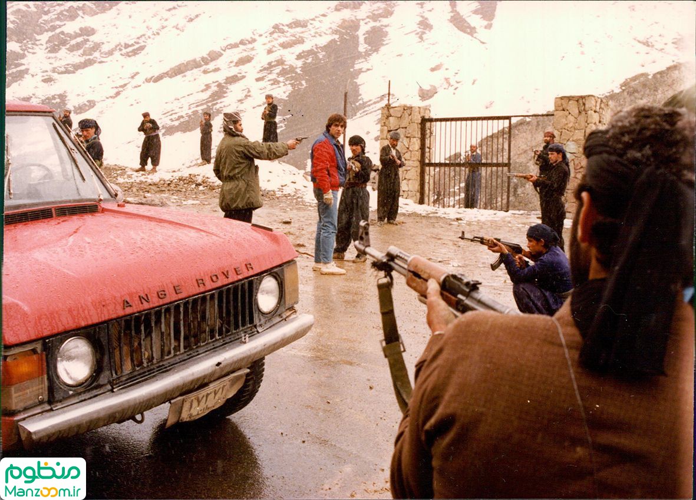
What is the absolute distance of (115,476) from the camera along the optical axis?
9.34 ft

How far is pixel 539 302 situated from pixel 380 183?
24.3ft

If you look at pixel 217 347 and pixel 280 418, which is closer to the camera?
pixel 217 347

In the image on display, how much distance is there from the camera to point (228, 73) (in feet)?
19.0

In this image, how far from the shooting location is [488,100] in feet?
36.4

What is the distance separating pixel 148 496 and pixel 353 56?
484 cm

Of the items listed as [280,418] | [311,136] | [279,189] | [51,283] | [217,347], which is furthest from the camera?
[279,189]

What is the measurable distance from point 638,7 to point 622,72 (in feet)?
27.2

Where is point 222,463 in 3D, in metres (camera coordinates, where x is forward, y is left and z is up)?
(3.00, 0.60, -1.03)

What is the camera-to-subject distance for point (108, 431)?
130 inches

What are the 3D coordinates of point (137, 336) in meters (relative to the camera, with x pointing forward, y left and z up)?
(2.46, 0.83, -0.34)

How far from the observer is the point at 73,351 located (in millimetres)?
2213

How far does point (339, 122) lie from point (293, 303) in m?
3.94

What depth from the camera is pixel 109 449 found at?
3098 mm

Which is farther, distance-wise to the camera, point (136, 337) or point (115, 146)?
point (115, 146)

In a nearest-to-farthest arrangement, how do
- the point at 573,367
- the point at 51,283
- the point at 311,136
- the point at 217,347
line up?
1. the point at 573,367
2. the point at 51,283
3. the point at 217,347
4. the point at 311,136

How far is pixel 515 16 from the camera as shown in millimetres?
3406

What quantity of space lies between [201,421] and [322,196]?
4.08 meters

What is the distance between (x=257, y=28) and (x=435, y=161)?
35.0 feet

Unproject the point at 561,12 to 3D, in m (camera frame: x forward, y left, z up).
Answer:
(2.89, -0.99, 1.10)

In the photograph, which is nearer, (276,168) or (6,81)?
(6,81)

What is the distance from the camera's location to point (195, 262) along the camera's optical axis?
2688 mm

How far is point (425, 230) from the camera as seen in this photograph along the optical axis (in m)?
10.1
